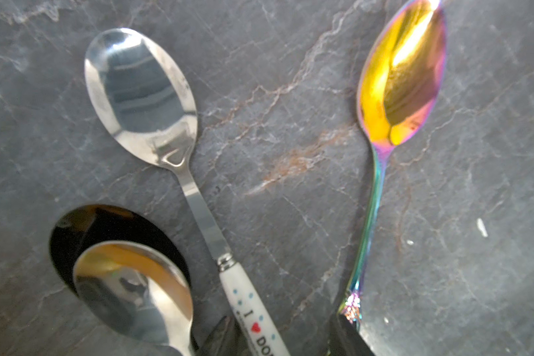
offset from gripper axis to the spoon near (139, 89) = left 6.1 cm, up 8.5 cm
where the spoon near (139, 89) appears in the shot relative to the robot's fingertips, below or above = above
